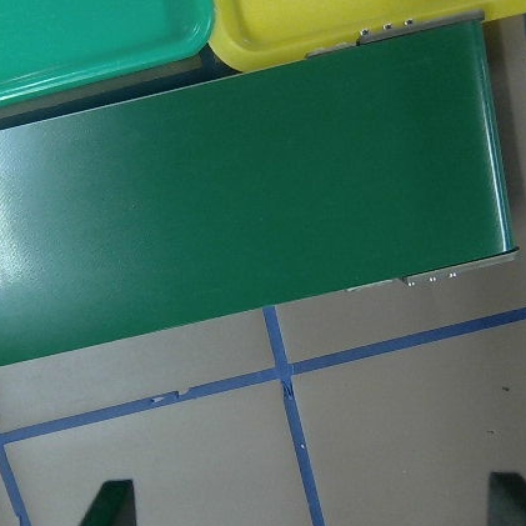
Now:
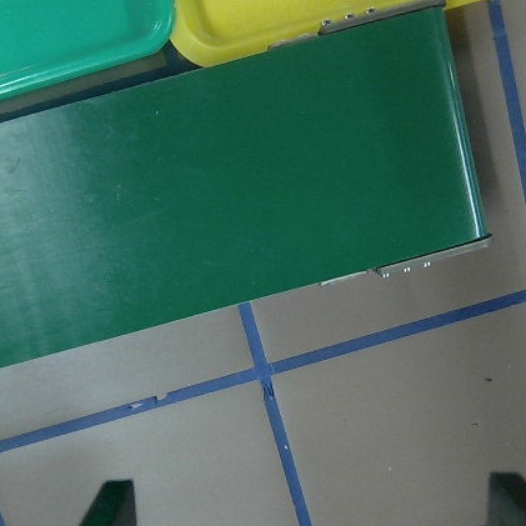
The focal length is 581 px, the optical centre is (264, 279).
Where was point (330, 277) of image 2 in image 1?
[356, 285]
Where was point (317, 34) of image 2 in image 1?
[356, 44]
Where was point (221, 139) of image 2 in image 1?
[256, 144]
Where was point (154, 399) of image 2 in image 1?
[175, 393]
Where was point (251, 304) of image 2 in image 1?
[275, 306]
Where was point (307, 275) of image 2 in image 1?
[335, 281]
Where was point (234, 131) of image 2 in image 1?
[269, 137]
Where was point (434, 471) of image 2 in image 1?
[447, 476]
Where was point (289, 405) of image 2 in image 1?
[307, 405]
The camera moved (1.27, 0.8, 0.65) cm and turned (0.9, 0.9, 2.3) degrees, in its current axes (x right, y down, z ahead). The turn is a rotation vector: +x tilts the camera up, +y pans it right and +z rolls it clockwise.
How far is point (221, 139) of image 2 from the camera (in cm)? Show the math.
In image 1: (256, 144)
Lens distortion: small
With the camera's turn undone = (256, 144) rotated by (-0.9, -0.9, -2.3) degrees = (242, 154)
Shift in x = 242 - 221 = 21 px
Pixels from centre = 242 - 264 = -22 px
Depth = (focal length · move right - pixels from centre · move ahead) / shift = (581 · 1.27 - (-22) · 0.65) / 21 = (737.87 - (-14.3)) / 21 = 752.17 / 21 = 35.8 cm
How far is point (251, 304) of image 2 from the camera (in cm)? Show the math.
In image 1: (275, 306)
Lens distortion: small
With the camera's turn undone = (275, 306) rotated by (-0.9, -0.9, -2.3) degrees = (267, 315)
Shift in x = 267 - 251 = 16 px
Pixels from centre = 267 - 264 = 3 px
Depth = (focal length · move right - pixels from centre · move ahead) / shift = (581 · 1.27 - 3 · 0.65) / 16 = (737.87 - 1.95) / 16 = 735.92 / 16 = 46.0 cm
